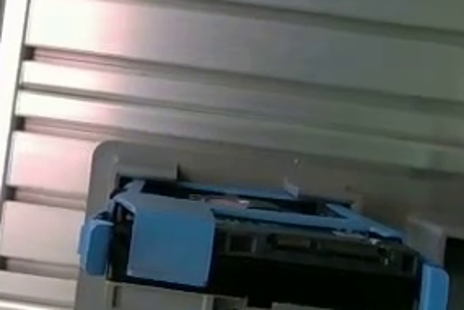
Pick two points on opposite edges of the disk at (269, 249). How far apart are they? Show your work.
Real span ≈ 11.3 cm
Edges: (84, 226), (446, 272)
Span in the image = √((446 - 84)² + (272 - 226)²) = 365 px
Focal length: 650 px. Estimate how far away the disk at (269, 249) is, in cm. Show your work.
Distance = focal length × real span / span in the image = 650 × 11.3 / 365 = 20.1 cm
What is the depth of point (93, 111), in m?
0.365
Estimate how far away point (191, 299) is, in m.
0.344
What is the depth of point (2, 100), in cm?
36.4
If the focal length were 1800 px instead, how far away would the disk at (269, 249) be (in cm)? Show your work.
Distance = focal length × real span / span in the image = 1800 × 11.3 / 365 = 55.7 cm
